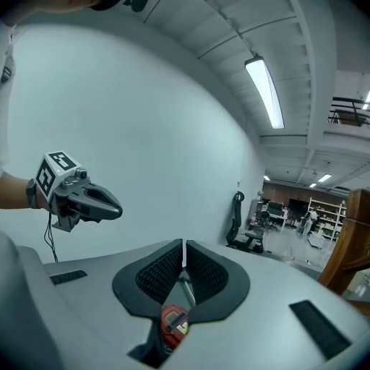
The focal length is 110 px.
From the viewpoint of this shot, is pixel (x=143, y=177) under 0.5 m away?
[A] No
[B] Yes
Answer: A
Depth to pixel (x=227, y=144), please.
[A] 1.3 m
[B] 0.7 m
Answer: A
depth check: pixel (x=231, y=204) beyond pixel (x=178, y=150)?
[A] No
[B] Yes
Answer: B
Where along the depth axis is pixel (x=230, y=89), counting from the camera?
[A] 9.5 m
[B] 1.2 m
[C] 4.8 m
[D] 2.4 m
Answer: B
